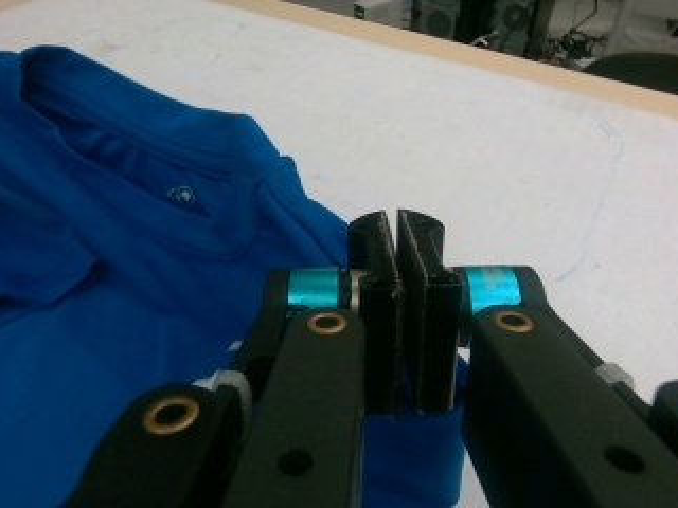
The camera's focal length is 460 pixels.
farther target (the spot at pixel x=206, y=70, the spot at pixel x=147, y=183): spot at pixel x=206, y=70
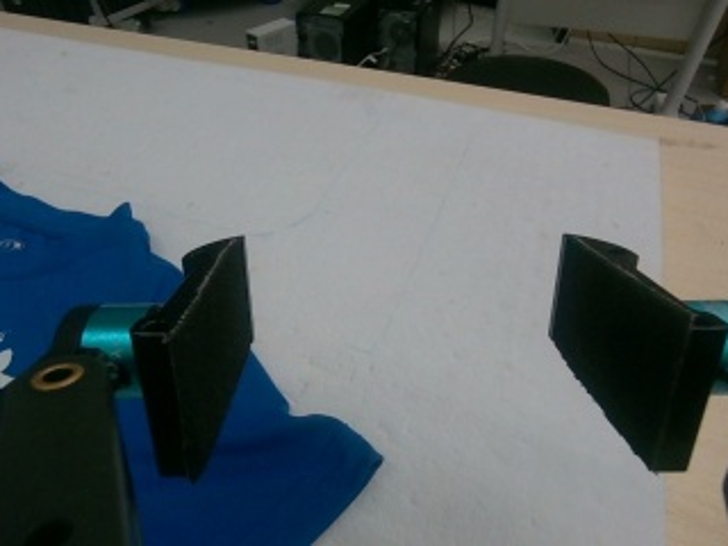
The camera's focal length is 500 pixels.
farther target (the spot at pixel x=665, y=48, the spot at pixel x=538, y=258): spot at pixel x=665, y=48
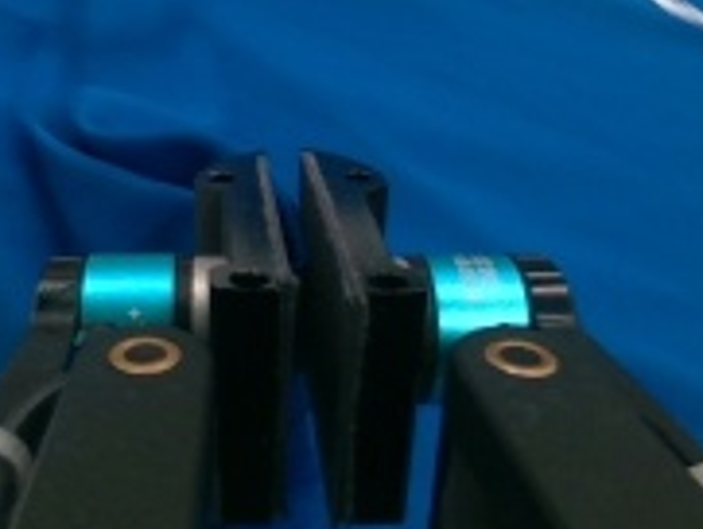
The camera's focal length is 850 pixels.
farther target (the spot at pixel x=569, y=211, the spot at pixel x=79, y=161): spot at pixel x=569, y=211
